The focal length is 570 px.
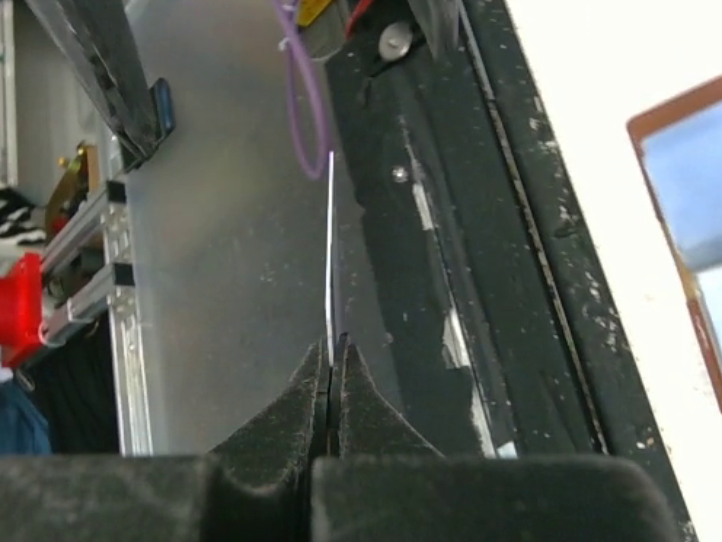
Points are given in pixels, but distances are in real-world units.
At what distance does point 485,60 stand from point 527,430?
0.782 ft

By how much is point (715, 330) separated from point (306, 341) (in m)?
0.303

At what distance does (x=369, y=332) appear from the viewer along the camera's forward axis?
428 millimetres

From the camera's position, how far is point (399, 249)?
0.414m

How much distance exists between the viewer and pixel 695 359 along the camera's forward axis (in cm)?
27.7

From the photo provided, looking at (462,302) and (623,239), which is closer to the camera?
(623,239)

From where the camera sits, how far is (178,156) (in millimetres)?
662

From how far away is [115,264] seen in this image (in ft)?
2.364

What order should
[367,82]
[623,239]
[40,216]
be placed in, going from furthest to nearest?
[40,216] → [367,82] → [623,239]

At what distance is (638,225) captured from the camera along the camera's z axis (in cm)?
30.1

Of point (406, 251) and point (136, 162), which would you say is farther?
point (136, 162)

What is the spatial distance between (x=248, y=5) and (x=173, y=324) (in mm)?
349

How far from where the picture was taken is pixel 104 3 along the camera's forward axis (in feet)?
0.462

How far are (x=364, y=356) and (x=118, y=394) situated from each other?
1.395 feet

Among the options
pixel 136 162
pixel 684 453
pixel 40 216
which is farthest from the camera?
pixel 40 216

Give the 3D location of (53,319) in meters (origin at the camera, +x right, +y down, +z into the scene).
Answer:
(-0.467, 0.074, 0.858)

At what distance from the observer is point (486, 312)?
36.2 centimetres

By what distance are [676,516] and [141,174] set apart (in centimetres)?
67.3

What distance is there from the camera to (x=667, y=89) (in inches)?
11.65

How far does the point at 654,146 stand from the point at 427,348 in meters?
0.185

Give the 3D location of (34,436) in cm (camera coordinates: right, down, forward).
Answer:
(-54.3, 27.5, 93.7)

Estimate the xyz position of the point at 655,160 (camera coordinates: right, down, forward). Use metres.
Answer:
(0.148, -0.055, 0.287)

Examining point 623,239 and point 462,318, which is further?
point 462,318
